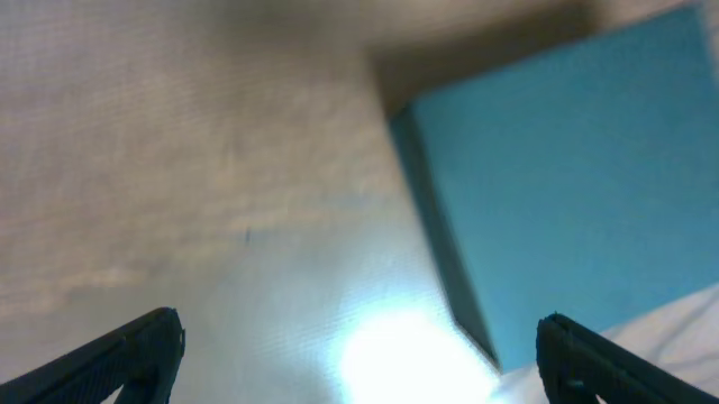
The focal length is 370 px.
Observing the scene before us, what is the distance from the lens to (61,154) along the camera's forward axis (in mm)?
269

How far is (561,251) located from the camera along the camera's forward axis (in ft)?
0.736

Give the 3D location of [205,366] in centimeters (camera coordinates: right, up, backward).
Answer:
(-12.5, -13.0, -28.7)

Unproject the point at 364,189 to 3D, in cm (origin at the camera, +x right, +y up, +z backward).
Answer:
(0.1, 1.1, -29.5)

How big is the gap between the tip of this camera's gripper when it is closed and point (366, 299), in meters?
0.209

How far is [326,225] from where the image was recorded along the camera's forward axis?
293 mm

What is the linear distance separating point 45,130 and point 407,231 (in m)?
0.284

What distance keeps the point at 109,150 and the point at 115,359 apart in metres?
0.257

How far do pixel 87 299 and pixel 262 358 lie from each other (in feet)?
0.460

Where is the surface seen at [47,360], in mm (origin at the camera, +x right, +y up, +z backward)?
(-239, -120, -273)

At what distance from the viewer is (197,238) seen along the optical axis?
282mm

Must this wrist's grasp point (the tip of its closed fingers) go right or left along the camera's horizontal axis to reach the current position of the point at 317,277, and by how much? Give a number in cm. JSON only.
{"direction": "left", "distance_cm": 3.6}

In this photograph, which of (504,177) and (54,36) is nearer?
(504,177)

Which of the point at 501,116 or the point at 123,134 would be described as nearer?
the point at 501,116

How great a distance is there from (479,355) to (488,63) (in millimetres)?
247

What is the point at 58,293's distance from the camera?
273mm

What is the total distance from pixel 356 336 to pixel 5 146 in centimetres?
30.0

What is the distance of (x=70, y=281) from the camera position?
0.273m

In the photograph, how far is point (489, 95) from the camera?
21.6 centimetres

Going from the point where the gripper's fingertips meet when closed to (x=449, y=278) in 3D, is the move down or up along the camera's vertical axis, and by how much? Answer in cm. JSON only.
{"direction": "down", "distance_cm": 2.4}

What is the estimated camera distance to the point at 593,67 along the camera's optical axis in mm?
222

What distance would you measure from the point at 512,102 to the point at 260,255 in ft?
0.691

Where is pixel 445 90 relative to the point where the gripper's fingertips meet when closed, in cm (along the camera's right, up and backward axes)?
(5.0, 10.0, -11.9)

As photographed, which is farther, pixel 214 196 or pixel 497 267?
pixel 214 196

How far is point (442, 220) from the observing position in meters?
0.226
